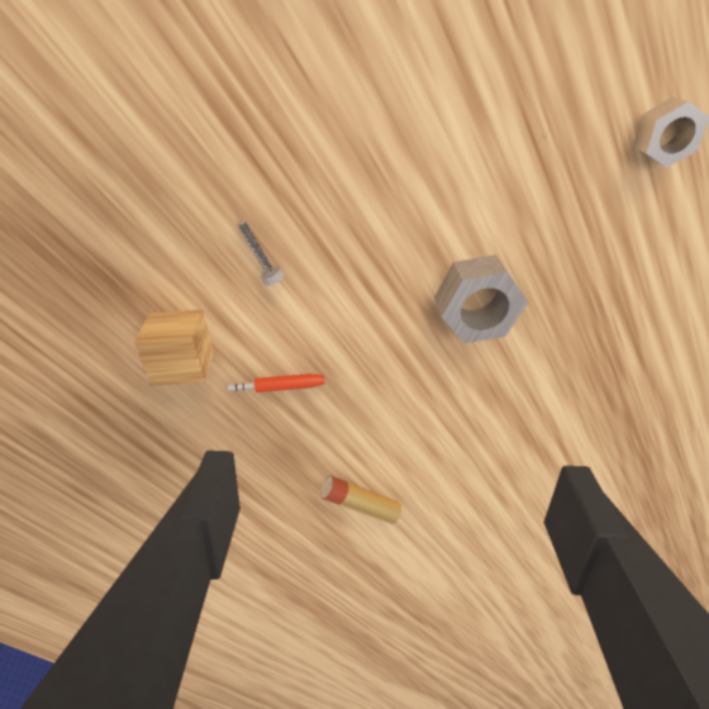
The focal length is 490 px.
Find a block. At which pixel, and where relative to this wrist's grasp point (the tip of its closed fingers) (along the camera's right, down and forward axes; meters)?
[175, 347], offset (-0.083, -0.033, 0.090)

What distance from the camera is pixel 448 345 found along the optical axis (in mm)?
238

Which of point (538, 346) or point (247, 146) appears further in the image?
point (538, 346)

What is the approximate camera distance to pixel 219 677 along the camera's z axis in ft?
1.47

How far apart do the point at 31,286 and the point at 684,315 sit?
0.30 metres

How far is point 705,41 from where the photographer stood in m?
0.17

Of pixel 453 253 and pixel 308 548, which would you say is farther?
pixel 308 548

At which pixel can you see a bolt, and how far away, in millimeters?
(261,256), 197 millimeters

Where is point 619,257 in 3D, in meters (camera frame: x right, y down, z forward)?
(0.117, -0.043, 0.215)

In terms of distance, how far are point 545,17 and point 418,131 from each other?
0.171 ft

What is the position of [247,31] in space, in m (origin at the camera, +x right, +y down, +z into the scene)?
(-0.035, -0.105, 0.158)

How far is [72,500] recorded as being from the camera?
289mm

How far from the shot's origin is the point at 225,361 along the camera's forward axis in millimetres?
235

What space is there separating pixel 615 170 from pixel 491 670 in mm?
474

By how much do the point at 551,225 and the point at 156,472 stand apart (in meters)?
0.24

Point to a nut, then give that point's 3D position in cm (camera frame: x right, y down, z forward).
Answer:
(486,315), at (6.0, -1.7, 22.0)

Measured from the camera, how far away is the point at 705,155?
190mm

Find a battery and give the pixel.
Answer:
(360, 500)

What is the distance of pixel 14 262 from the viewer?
19.9 cm

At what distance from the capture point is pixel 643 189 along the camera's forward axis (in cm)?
19.7

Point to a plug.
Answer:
(280, 382)

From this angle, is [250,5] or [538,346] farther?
[538,346]
